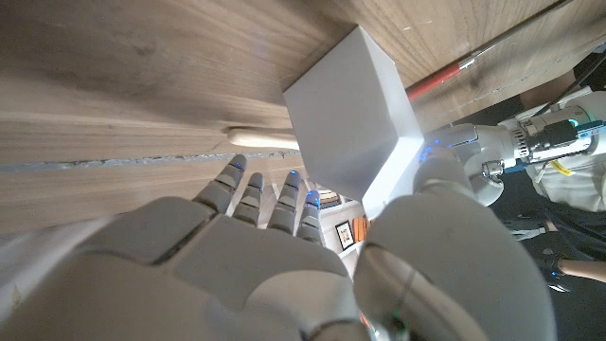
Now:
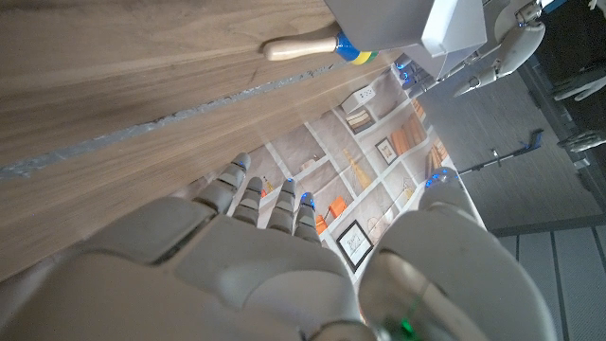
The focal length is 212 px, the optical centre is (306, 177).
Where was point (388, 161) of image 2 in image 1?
[344, 246]
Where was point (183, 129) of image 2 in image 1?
[115, 172]
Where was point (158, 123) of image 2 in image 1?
[78, 165]
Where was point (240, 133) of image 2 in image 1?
[193, 182]
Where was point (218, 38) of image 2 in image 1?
[174, 116]
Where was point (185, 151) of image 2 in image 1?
[115, 189]
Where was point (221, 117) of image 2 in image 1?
[169, 170]
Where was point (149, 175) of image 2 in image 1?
[56, 203]
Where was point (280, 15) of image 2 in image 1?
[251, 113]
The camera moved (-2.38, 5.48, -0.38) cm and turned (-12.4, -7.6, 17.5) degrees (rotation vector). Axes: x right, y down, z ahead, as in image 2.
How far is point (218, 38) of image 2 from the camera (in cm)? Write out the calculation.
Match in image 1: (174, 116)
Lens distortion: small, but non-square pixels can throw off triangulation
Depth ≈ 17.3 cm
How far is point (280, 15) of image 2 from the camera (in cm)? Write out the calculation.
Match in image 1: (251, 113)
Lens distortion: small, but non-square pixels can throw off triangulation
Depth ≈ 19.7 cm
